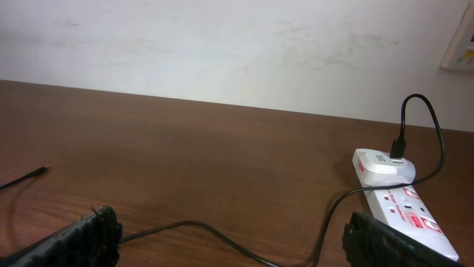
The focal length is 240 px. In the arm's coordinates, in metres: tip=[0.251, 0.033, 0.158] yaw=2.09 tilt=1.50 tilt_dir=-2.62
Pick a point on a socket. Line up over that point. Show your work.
Socket: pixel (406, 210)
Where the gripper would land: below the picture
Gap right in the picture ≈ 0.221 m
Gap up in the picture ≈ 0.153 m
Picture right, in the arm's axes = (cos(yaw), sin(yaw)) = (cos(2.09), sin(2.09)) = (-0.496, 0.868)
Picture up, in the arm's axes = (-sin(yaw), cos(yaw)) = (-0.868, -0.496)
Move = gap right × picture right + gap up × picture up = 0.221 × (-0.496, 0.868) + 0.153 × (-0.868, -0.496) = (-0.242, 0.116) m
Target = tip + move = (0.251, 0.033) + (-0.242, 0.116) = (0.009, 0.149) m
Length of the move = √((-0.242)² + 0.116²) = 0.268 m
Lined up already (within 0.02 m)? 0.268 ≥ 0.02, so no
